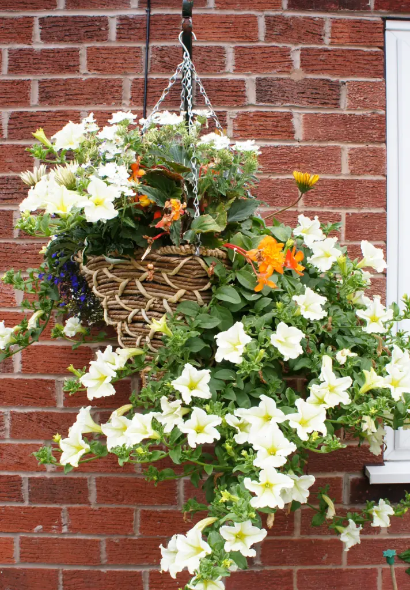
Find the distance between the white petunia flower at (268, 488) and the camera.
About 137 cm from the camera.
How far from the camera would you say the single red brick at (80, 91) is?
Roughly 205 cm from the viewpoint.
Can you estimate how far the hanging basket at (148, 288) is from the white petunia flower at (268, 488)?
I get 47 cm.
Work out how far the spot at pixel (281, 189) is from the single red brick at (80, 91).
I'd say 64 cm.
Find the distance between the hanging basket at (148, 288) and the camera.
Maybe 148 cm.
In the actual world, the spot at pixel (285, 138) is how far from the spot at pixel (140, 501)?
roughly 111 cm
